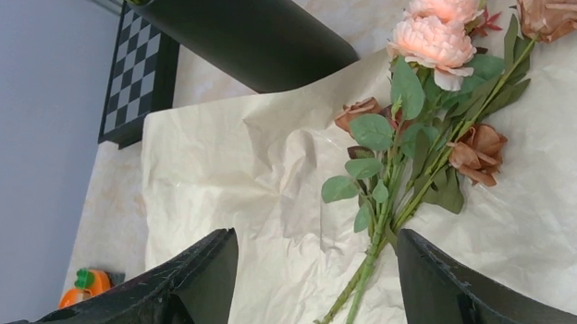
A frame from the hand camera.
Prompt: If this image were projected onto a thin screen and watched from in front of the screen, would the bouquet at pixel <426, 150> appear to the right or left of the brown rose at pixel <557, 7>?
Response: Left.

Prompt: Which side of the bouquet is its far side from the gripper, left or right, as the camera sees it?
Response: Right.

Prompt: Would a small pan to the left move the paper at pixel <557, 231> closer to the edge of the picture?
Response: Yes.

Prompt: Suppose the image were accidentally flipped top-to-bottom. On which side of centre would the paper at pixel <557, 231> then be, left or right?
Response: Right.

